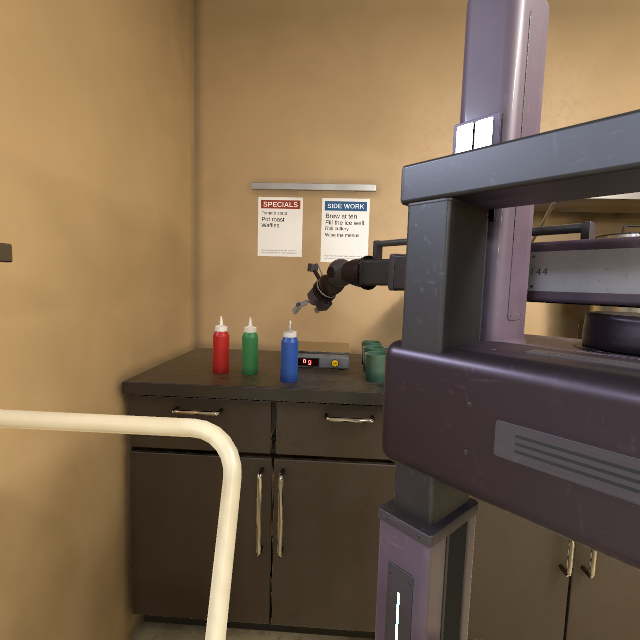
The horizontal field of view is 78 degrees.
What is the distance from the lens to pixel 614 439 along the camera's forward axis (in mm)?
342

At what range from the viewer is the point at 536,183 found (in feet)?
1.258

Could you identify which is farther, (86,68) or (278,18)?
(278,18)

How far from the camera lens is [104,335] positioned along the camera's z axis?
112.9cm

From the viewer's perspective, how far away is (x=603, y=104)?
1.644m

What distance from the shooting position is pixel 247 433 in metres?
1.230

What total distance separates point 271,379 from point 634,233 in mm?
1351

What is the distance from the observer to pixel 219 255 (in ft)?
5.875

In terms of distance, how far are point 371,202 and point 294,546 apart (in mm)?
1362

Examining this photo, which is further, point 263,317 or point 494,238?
point 263,317

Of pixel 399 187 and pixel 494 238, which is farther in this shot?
pixel 399 187

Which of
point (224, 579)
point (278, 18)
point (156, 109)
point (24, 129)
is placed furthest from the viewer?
point (278, 18)

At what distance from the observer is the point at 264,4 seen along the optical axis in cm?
167.9

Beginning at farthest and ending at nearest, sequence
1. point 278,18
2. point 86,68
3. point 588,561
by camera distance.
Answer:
1. point 278,18
2. point 588,561
3. point 86,68

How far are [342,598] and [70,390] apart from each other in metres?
1.038

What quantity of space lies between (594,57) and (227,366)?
76.03 inches

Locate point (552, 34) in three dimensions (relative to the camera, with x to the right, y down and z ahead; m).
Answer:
(0.961, -1.180, 1.630)

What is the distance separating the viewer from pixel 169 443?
1248mm

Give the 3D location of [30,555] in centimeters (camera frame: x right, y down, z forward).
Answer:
(-64.6, 52.6, 88.0)

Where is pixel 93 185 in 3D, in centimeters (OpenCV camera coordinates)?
(-60.7, -36.1, 105.7)

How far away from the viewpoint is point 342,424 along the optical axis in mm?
1211

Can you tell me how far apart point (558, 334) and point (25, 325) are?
6.266 feet

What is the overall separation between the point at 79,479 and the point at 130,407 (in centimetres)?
25.2
